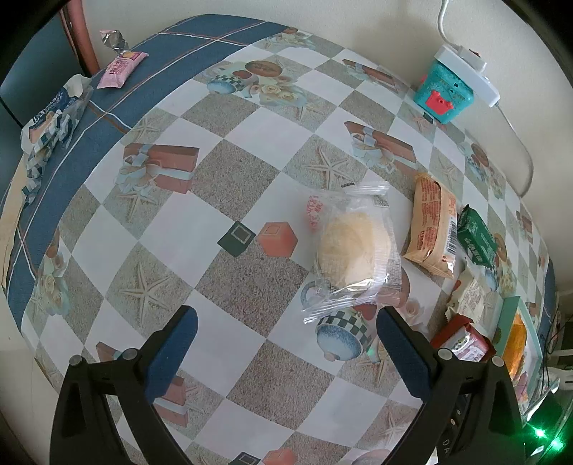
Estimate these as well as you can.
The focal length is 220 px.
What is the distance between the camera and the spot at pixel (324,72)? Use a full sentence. Looking through the camera, the spot at pixel (324,72) is about 23.8 cm away.
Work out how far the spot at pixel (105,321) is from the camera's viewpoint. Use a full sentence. The spot at pixel (105,321) sits 13.6 cm from the camera.
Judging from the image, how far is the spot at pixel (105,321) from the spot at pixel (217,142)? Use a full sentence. The distance from the spot at pixel (105,321) to the spot at pixel (217,142) is 19.7 cm.
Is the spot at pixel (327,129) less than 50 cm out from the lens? yes
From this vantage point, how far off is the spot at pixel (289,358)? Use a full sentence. The distance from the camera to the spot at pixel (289,358) comes out to 15.4 cm.
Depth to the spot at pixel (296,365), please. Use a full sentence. The depth of the spot at pixel (296,365) is 15.3 cm.
